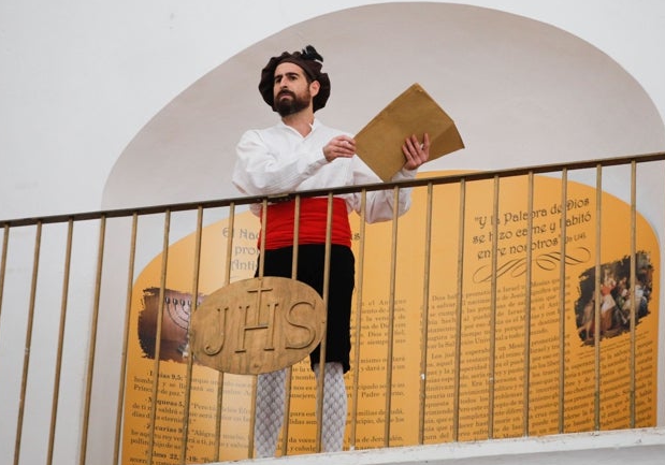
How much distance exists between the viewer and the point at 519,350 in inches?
348

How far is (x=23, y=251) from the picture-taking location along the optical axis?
908cm

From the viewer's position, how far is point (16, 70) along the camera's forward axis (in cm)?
932

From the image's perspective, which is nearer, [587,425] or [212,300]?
[212,300]

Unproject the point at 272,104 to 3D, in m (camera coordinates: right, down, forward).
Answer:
(-0.26, -0.56, 7.86)

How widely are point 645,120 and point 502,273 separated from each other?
1055mm

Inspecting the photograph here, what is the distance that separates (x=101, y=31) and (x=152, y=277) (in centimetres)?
129

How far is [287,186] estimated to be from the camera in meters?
7.41

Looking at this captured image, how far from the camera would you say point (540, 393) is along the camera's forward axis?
28.9 feet

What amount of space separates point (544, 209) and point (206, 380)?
192cm

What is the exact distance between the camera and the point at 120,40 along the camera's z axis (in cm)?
925

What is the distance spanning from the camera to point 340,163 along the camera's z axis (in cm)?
759

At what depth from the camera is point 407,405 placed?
9.10m

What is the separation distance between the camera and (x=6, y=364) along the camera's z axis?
889cm

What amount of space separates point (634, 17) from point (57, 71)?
2.93 metres

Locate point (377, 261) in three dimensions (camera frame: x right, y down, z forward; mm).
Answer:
(234, 150, 9367)

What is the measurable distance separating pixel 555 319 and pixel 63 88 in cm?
276

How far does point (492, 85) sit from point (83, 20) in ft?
6.97

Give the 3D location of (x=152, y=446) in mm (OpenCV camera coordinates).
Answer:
(-710, 841, 7120)
